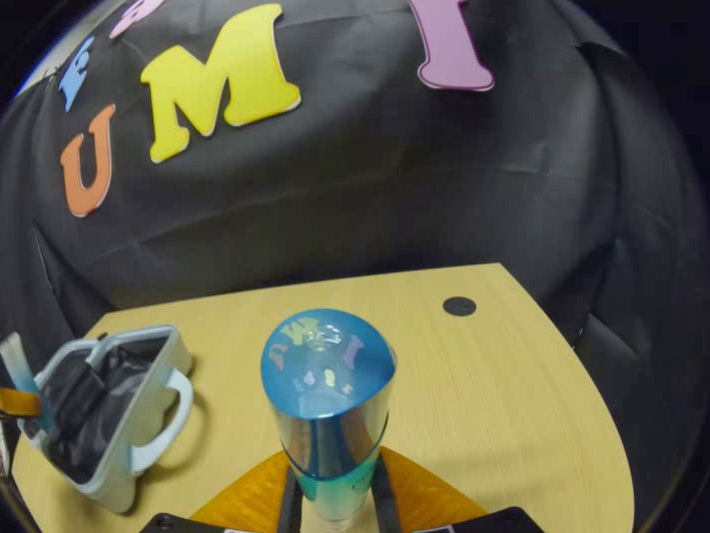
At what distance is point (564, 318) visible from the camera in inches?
29.77

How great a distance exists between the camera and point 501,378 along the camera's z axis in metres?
0.337

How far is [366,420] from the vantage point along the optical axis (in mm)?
71

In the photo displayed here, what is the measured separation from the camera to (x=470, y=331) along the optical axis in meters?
0.440

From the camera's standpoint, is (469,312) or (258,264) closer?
(469,312)

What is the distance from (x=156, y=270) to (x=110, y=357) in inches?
13.28

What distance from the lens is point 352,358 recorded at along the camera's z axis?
7.5cm

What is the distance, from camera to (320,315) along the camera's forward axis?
8.7cm

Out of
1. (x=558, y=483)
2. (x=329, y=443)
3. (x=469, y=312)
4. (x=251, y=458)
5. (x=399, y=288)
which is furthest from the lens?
(x=399, y=288)

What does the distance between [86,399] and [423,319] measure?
0.603 metres

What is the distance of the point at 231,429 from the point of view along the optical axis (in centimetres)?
30.9

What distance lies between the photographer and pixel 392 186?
0.581m

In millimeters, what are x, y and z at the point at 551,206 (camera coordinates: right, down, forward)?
(438, -167, 597)

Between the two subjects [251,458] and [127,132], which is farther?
[127,132]

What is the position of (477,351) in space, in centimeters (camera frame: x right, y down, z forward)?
(17.0, 12.7, 39.5)

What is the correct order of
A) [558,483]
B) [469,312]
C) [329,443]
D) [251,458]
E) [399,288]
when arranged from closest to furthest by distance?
[329,443], [558,483], [251,458], [469,312], [399,288]

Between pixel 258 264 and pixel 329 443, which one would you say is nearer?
pixel 329 443

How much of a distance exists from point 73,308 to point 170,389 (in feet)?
3.273

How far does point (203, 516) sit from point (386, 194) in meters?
0.594

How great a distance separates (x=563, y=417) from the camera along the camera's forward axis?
0.840ft

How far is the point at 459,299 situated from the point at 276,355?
19.66 inches

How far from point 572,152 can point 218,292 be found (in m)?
0.919

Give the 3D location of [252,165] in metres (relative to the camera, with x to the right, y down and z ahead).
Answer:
(-0.193, -0.227, 0.561)
